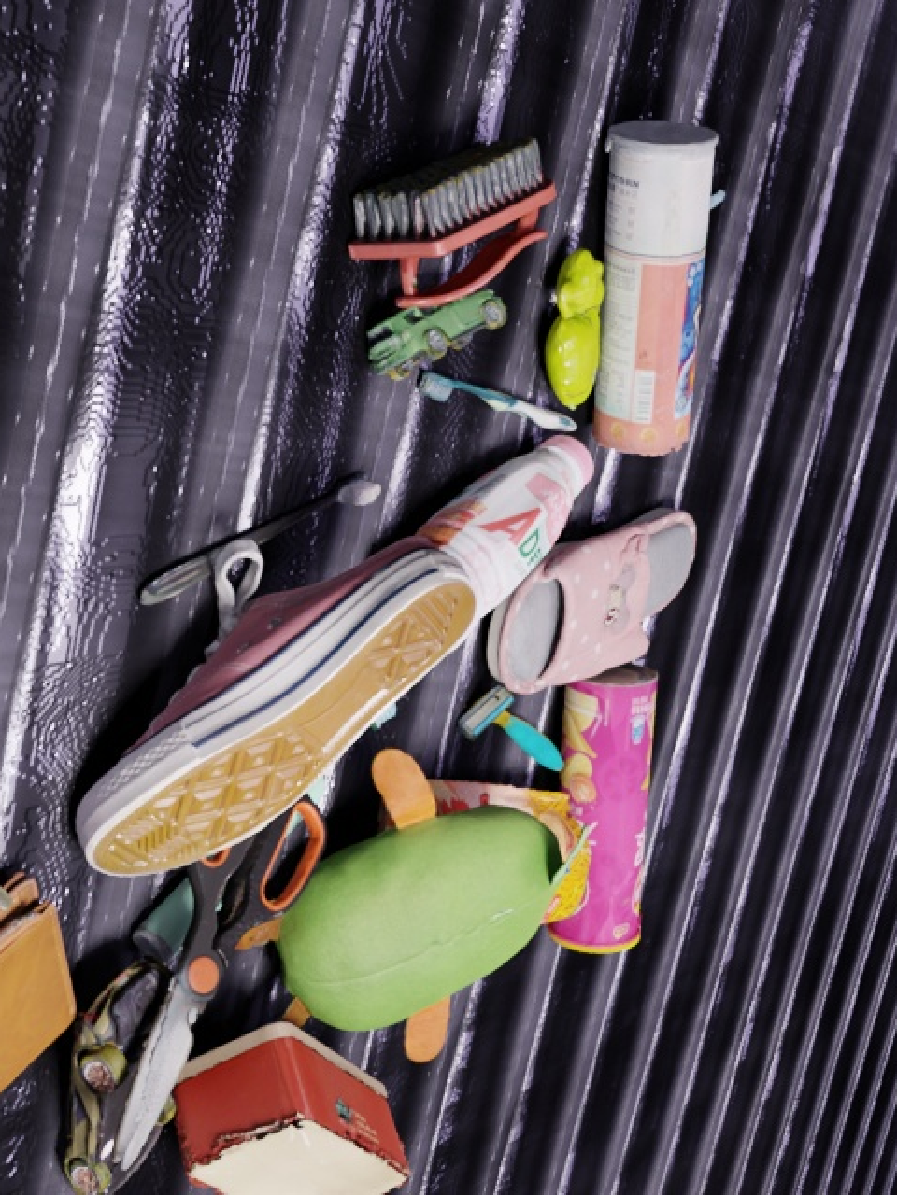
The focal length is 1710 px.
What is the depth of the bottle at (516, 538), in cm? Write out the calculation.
Edge pixels: (454, 561), (590, 451)
Actual size parallel to the image plane ≈ 11.0 cm
Size in the image = √((590 - 454)² + (561 - 451)²) = 175 px
Distance from the camera = focal length · actual size / size in the image = 1710 · 11.0 / 175 = 107.5 cm
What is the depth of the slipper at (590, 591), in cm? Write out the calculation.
Edge pixels: (486, 642), (692, 567)
Actual size parallel to the image plane ≈ 15.9 cm
Size in the image = √((692 - 486)² + (642 - 567)²) = 219 px
Distance from the camera = focal length · actual size / size in the image = 1710 · 15.9 / 219 = 124.2 cm
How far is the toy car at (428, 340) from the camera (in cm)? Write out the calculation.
Edge pixels: (370, 366), (499, 296)
Actual size parallel to the image plane ≈ 8.3 cm
Size in the image = √((499 - 370)² + (366 - 296)²) = 147 px
Distance from the camera = focal length · actual size / size in the image = 1710 · 8.3 / 147 = 96.6 cm
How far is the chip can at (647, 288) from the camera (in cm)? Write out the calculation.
Edge pixels: (664, 121), (647, 457)
Actual size parallel to the image plane ≈ 22.6 cm
Size in the image = √((664 - 647)² + (457 - 121)²) = 336 px
Distance from the camera = focal length · actual size / size in the image = 1710 · 22.6 / 336 = 115.0 cm
